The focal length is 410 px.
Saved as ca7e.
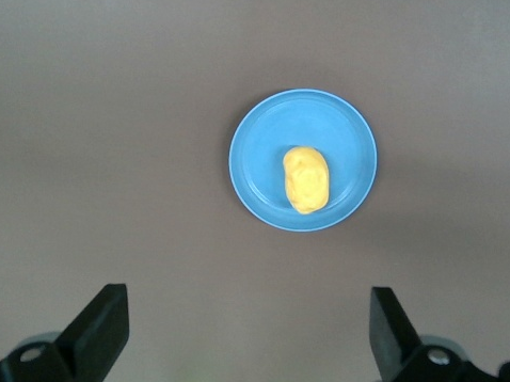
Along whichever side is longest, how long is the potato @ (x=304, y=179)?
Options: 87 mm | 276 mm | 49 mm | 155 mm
87 mm
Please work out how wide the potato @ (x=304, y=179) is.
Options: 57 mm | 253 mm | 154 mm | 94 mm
57 mm
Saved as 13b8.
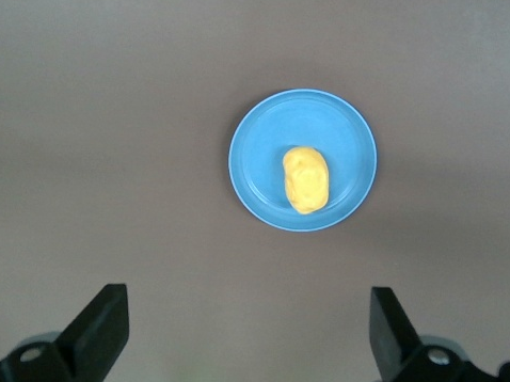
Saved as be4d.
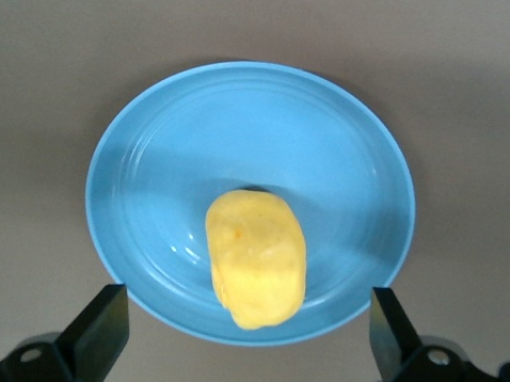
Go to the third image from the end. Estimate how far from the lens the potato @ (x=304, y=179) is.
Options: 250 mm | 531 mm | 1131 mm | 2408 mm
531 mm
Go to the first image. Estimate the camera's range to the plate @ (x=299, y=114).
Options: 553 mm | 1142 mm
553 mm
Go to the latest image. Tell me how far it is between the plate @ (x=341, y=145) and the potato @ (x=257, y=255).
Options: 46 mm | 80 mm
80 mm
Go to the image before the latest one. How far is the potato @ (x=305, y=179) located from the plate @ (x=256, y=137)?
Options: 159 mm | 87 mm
87 mm
